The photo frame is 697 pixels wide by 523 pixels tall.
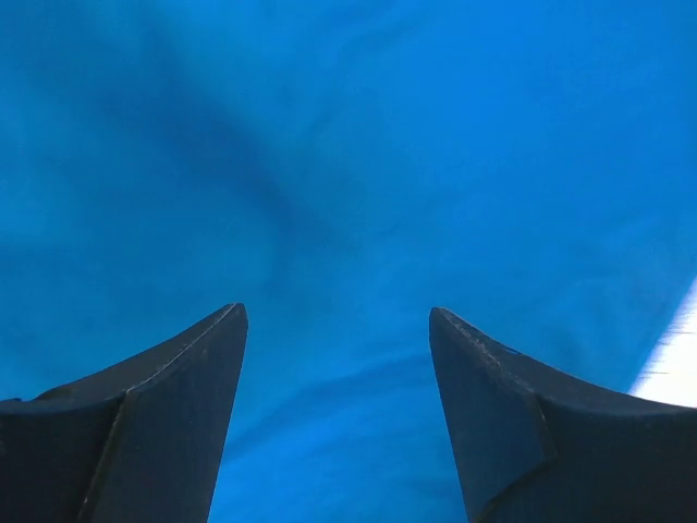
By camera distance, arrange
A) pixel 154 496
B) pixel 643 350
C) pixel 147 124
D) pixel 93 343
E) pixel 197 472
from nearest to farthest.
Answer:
pixel 154 496 < pixel 197 472 < pixel 147 124 < pixel 93 343 < pixel 643 350

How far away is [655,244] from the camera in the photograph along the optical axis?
0.235 meters

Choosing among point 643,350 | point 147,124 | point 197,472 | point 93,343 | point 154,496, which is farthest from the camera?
point 643,350

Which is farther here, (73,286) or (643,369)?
(643,369)

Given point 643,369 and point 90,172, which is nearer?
point 90,172

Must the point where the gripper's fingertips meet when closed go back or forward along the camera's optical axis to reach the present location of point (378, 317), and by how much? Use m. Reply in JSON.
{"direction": "forward", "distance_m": 0.072}

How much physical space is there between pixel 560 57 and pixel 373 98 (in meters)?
0.090

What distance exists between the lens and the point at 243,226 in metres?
0.196

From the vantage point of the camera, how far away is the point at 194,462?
0.331ft

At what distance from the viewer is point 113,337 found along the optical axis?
0.665 ft

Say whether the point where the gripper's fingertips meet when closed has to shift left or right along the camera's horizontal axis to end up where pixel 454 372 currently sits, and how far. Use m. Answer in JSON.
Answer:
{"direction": "right", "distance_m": 0.033}

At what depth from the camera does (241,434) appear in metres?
0.231

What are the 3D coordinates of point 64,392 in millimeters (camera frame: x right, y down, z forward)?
(-49, 23, 75)

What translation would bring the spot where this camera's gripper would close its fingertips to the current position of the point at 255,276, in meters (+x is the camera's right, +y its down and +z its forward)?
(-0.039, -0.013, 0.055)

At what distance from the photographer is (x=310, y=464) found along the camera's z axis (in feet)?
0.802

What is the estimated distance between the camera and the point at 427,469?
25.9cm

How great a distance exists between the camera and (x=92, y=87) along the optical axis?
169mm

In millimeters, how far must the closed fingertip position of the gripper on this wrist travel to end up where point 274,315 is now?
70

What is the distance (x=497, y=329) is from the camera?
0.235 metres

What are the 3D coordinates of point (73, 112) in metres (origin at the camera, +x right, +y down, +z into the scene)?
(-0.108, -0.062, 0.171)

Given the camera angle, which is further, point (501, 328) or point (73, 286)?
point (501, 328)

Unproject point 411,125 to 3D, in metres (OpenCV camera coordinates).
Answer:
(0.032, -0.063, 0.194)

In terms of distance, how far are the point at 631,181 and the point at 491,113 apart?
89 millimetres

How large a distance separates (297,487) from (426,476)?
0.259ft

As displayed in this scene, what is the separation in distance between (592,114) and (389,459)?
0.707 feet

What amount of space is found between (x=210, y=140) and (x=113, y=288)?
0.082 m

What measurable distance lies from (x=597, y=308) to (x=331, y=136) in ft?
0.589
